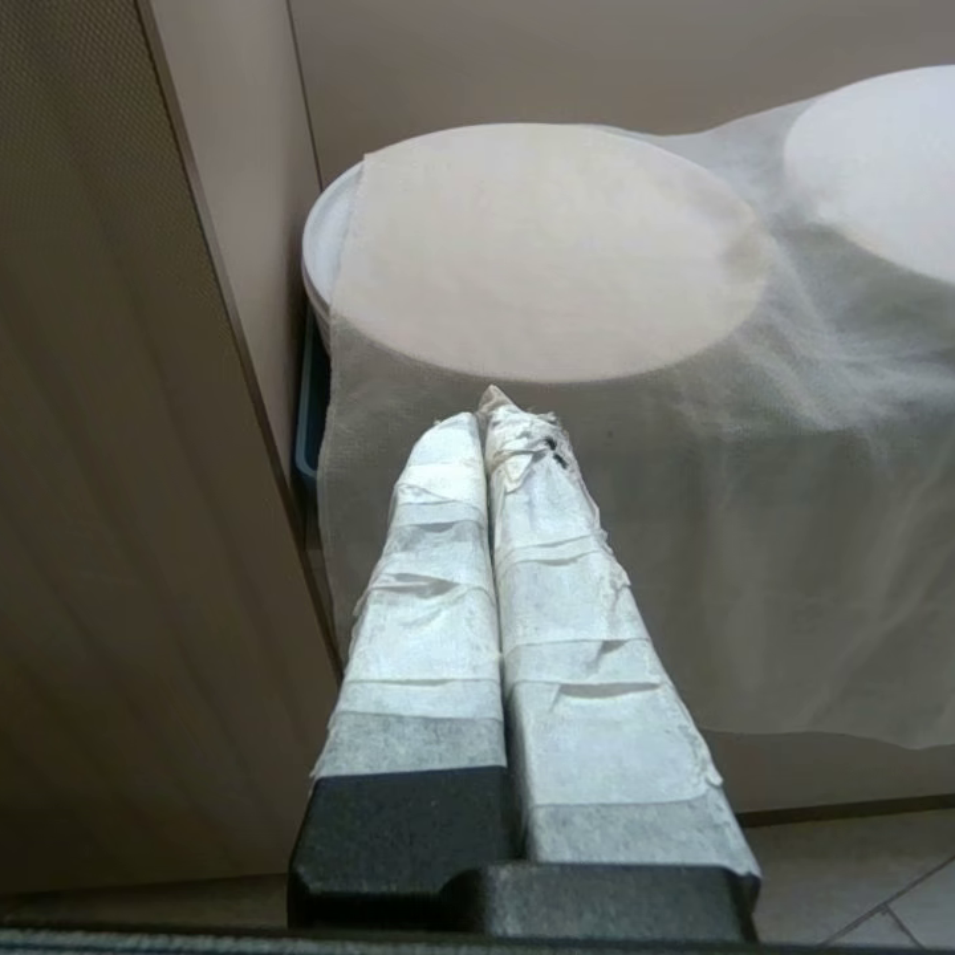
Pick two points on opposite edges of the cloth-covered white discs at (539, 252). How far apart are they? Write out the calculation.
Actual size ≈ 20.7 cm
Endpoints: (345, 238), (770, 269)
Apparent size = √((770 - 345)² + (269 - 238)²) = 426 px
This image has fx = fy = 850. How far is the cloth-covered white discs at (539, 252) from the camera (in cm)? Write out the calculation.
Distance = focal length × actual size / apparent size = 850 × 20.7 / 426 = 41.3 cm
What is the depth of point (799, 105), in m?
0.498
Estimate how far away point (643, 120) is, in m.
0.598
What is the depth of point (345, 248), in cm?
41.1
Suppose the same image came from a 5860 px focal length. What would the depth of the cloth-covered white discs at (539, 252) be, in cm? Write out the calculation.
Distance = focal length × actual size / apparent size = 5860 × 20.7 / 426 = 284.7 cm
